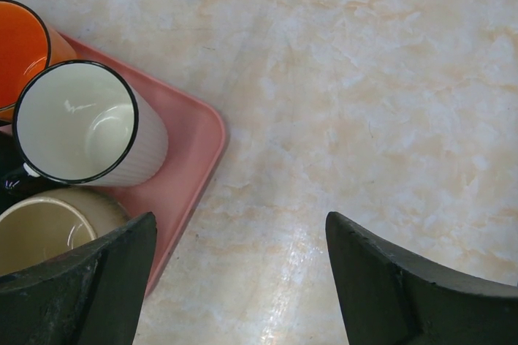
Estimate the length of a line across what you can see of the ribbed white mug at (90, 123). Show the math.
Real size ≈ 8.7 cm
Edge pixels: (87, 184), (94, 62)
Size in the image = √((94 − 87)² + (184 − 62)²) = 122 px
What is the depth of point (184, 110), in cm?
31.9
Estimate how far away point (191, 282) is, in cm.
30.7
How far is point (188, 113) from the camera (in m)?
0.319
